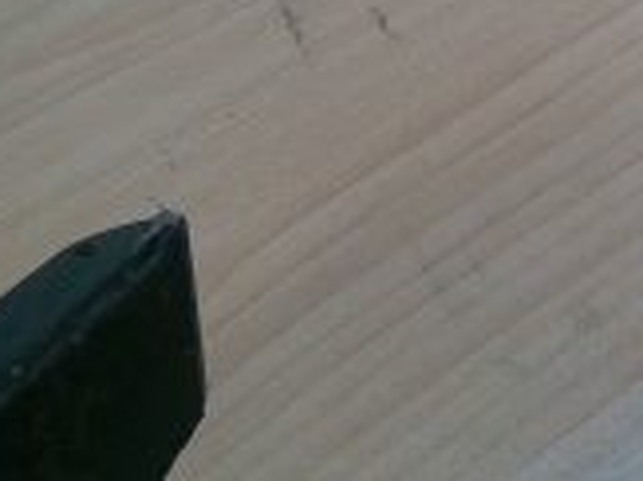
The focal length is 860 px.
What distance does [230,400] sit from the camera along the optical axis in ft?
0.58

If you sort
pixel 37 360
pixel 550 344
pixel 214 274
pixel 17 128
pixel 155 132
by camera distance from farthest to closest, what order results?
pixel 17 128
pixel 155 132
pixel 214 274
pixel 550 344
pixel 37 360

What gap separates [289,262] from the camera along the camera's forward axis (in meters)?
0.19

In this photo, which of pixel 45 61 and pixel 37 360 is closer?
pixel 37 360

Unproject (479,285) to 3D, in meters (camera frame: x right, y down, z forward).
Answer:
(0.031, 0.009, 0.165)

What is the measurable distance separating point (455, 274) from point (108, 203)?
3.70 inches

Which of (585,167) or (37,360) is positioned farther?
(585,167)

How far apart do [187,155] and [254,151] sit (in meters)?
0.02

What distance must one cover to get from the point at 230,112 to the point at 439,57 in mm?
55

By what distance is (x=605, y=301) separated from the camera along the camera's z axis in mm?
151

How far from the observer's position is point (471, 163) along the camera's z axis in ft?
0.59

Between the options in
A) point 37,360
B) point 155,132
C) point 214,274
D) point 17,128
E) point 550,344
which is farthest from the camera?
point 17,128

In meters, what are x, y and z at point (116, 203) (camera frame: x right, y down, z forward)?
(-0.048, -0.009, 0.219)

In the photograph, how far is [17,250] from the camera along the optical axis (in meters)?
0.22

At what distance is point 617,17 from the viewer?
18.4 centimetres

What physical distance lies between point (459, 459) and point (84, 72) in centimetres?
16.0

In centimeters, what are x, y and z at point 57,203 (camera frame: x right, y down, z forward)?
(-6.4, -1.0, 22.8)

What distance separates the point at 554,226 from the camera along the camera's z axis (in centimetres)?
16.4

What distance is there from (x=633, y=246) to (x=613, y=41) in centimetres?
5.4

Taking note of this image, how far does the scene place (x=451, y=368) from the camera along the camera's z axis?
15.8cm

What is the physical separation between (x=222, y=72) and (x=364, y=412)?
0.11 meters

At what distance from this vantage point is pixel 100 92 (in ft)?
0.80

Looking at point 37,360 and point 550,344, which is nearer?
point 37,360
